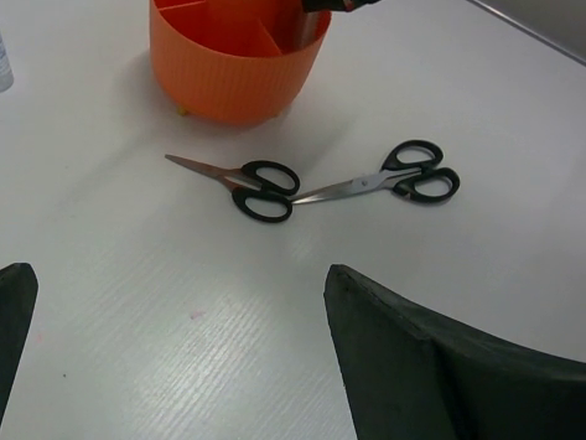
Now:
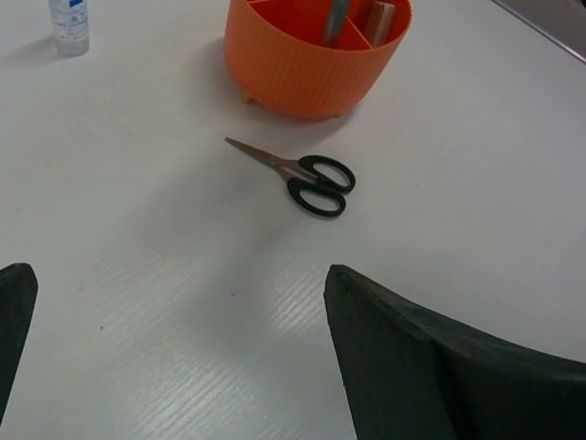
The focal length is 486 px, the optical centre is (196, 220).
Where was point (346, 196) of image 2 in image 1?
[291, 199]
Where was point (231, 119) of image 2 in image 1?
[168, 135]
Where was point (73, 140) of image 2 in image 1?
[10, 182]
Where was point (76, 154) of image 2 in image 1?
[15, 196]
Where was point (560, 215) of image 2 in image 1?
[498, 182]
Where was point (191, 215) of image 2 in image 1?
[140, 242]
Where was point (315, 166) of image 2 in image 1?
[258, 172]
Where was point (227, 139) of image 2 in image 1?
[167, 156]
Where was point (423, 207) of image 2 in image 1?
[368, 196]
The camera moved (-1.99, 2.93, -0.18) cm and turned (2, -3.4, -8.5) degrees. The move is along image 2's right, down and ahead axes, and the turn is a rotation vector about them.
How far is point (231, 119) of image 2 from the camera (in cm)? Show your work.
Same point in image 1: (168, 135)
Lens distortion: small
Corrected for the turn = (168, 135) rotated by (-2, 3.4, 8.5) degrees = (208, 151)
Shift in y = 151 - 119 = 32 px
Pixels from centre = 151 - 220 = -69 px
Depth = (focal length · move down - pixels from centre · move ahead) / shift = (486 · 2.93 - (-69) · (-0.18)) / 32 = (1423.98 - 12.42) / 32 = 1411.56 / 32 = 44.1 cm
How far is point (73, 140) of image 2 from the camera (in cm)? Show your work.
Same point in image 1: (10, 182)
Lens distortion: small
Corrected for the turn = (10, 182) rotated by (-2, 3.4, 8.5) degrees = (49, 175)
Shift in y = 175 - 140 = 35 px
Pixels from centre = 175 - 220 = -45 px
Depth = (focal length · move down - pixels from centre · move ahead) / shift = (486 · 2.93 - (-45) · (-0.18)) / 35 = (1423.98 - 8.1) / 35 = 1415.88 / 35 = 40.5 cm
